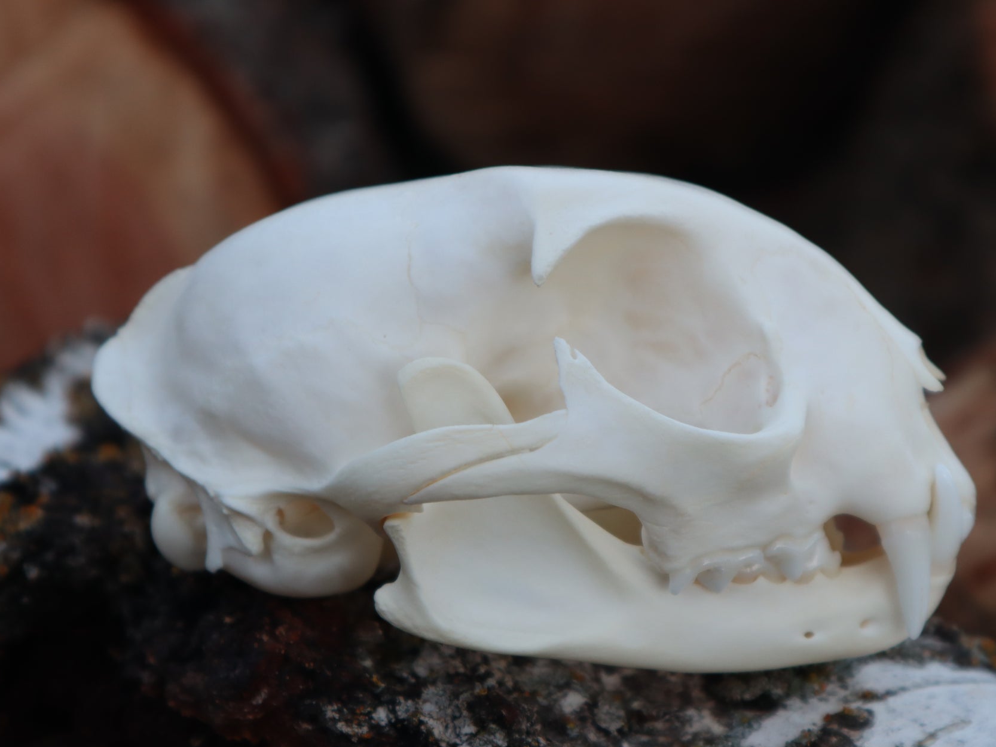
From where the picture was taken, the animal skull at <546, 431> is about 14cm away.
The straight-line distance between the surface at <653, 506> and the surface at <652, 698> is 3cm.
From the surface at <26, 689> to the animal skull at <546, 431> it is 9cm.
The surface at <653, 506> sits 15cm from the camera.
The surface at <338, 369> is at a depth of 15cm.
